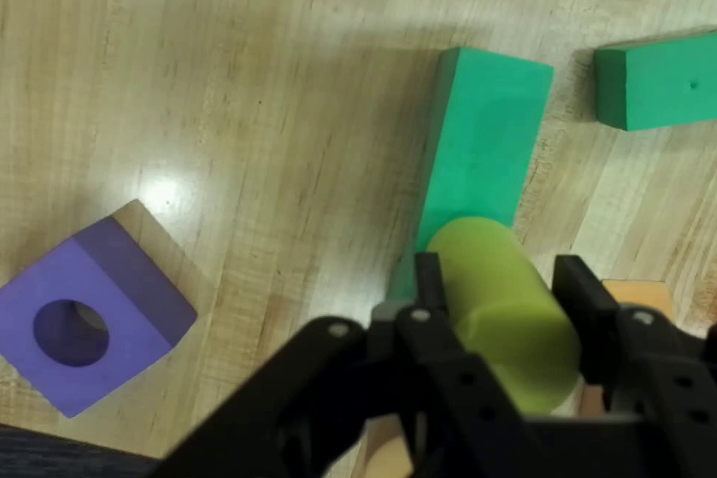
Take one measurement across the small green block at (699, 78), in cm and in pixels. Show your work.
Physical size ≈ 3.7 cm
Endpoints: (693, 36), (706, 120)
Size in the image = √((706 - 693)² + (120 - 36)²) = 85 px
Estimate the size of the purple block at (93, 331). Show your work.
Physical size ≈ 7.3 cm
Endpoints: (39, 260), (129, 378)
Size in the image = √((129 - 39)² + (378 - 260)²) = 148 px
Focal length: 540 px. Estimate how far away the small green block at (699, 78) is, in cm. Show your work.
Distance from the camera = focal length × physical size / size in the image = 540 × 3.7 / 85 = 23.5 cm
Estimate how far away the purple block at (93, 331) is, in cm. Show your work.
Distance from the camera = focal length × physical size / size in the image = 540 × 7.3 / 148 = 26.6 cm
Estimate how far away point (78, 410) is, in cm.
28.4
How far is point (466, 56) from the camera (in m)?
0.199
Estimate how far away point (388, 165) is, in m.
0.289
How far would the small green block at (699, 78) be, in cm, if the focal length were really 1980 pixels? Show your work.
Distance from the camera = focal length × physical size / size in the image = 1980 × 3.7 / 85 = 86.2 cm
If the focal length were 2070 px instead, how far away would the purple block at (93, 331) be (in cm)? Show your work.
Distance from the camera = focal length × physical size / size in the image = 2070 × 7.3 / 148 = 102.1 cm
